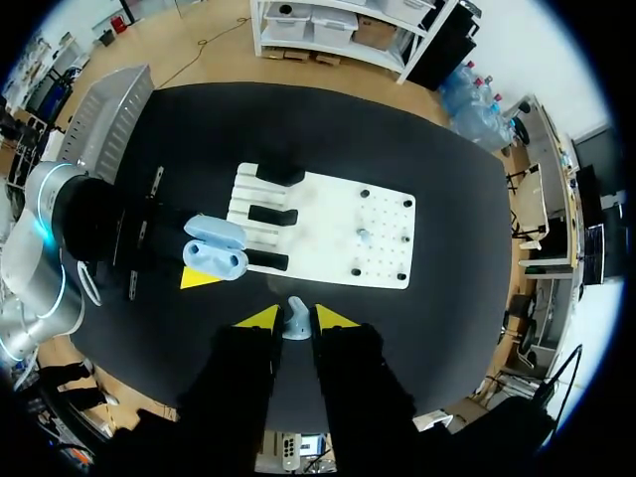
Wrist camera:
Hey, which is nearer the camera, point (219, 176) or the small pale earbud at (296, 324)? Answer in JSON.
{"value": "small pale earbud at (296, 324)"}

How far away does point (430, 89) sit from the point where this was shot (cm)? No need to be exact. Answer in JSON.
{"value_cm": 127}

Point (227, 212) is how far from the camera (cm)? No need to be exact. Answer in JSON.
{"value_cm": 30}

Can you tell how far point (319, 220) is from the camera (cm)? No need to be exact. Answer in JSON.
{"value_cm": 30}

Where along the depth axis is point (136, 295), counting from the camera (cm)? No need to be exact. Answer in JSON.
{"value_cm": 26}

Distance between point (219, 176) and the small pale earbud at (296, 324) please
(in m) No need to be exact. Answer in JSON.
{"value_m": 0.27}

